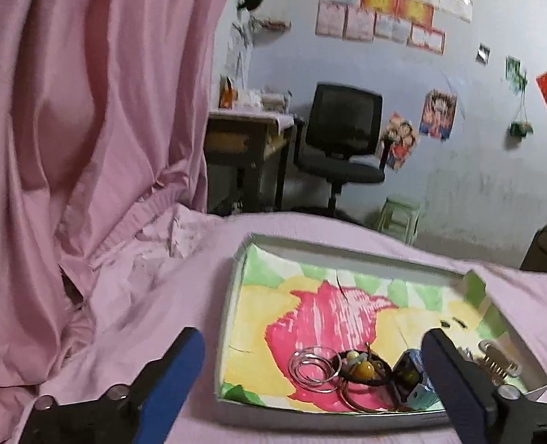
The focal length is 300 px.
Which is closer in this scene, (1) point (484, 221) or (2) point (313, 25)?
(2) point (313, 25)

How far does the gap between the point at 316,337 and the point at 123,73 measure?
702 mm

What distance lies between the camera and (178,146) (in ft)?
2.868

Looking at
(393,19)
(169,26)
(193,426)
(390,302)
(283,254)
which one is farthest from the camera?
(393,19)

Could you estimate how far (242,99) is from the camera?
5.043 ft

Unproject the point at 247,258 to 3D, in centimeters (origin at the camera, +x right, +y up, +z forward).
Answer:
(-3.2, -4.4, 36.0)

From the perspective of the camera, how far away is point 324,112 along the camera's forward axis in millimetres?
1787

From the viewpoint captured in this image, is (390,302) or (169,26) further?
(169,26)

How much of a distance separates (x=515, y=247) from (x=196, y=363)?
2902mm

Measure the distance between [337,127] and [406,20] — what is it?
103.9 cm

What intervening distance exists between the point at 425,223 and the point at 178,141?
1.955 meters

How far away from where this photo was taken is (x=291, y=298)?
320 mm

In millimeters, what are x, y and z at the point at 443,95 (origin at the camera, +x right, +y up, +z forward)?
(1203, 968, 1773)

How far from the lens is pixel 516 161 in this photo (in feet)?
5.860

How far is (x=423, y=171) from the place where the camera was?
1.987 metres

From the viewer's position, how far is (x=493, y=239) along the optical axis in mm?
2032

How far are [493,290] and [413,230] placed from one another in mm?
1474

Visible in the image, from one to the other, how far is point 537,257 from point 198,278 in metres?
1.663

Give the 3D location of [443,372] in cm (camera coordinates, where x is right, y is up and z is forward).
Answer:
(5.4, -4.8, 7.4)

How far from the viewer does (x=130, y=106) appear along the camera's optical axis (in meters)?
0.635

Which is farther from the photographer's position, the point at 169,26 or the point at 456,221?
the point at 456,221

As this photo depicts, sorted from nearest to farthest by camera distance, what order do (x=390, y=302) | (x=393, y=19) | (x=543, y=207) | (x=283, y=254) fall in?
(x=390, y=302) → (x=283, y=254) → (x=393, y=19) → (x=543, y=207)

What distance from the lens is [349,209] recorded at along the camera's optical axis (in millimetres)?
2171
